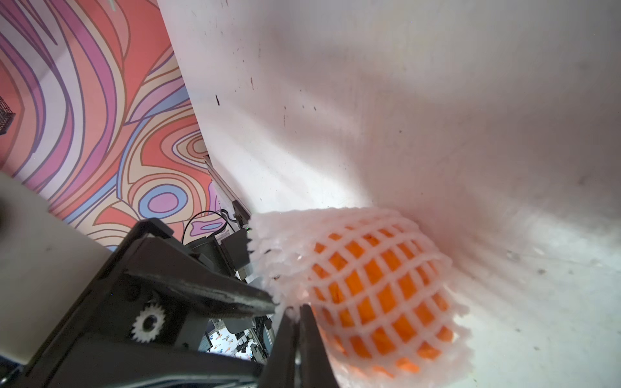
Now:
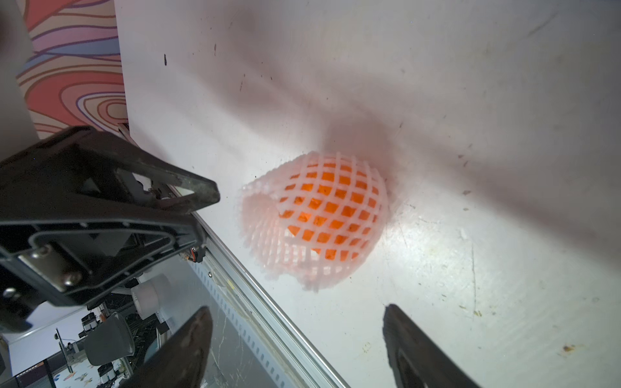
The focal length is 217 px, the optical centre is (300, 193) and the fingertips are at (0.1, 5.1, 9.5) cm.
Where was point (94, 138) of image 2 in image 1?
[142, 254]
